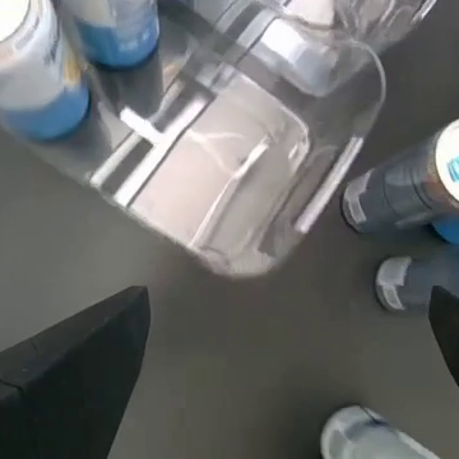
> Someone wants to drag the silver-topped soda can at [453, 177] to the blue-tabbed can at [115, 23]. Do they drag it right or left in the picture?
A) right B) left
B
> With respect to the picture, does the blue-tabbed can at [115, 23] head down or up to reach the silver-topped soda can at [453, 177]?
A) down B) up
A
